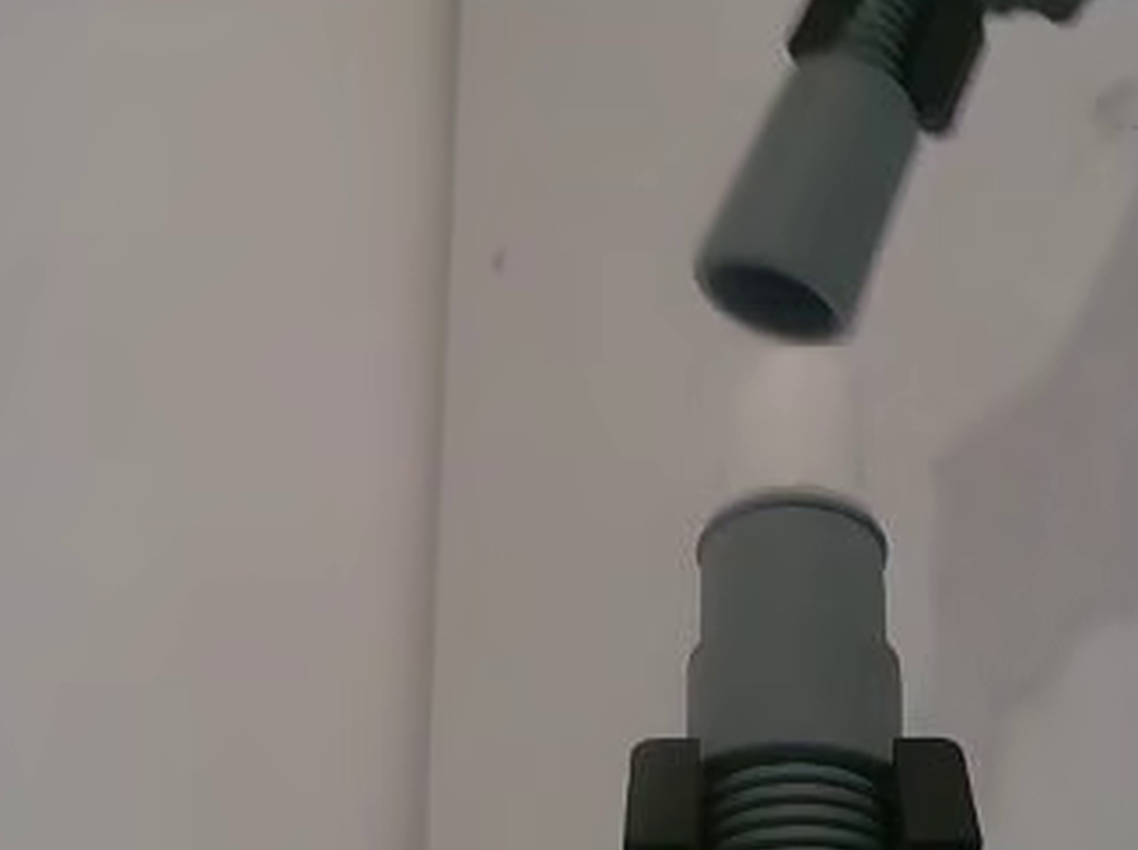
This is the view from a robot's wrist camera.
> the grey collar at pixel (793, 627), width
Reply in plain English.
From the image, the width of the grey collar at pixel (793, 627) is estimated at 0.9 inches.
> Between the grey collar at pixel (793, 627) and the open socket at pixel (800, 204), what's the distance? Reply in plain English.
The grey collar at pixel (793, 627) and the open socket at pixel (800, 204) are 2.7 inches apart.
> Let me know the depth of the grey collar at pixel (793, 627). Reply in plain English.
The grey collar at pixel (793, 627) appears at a camera distance of 6.7 inches.
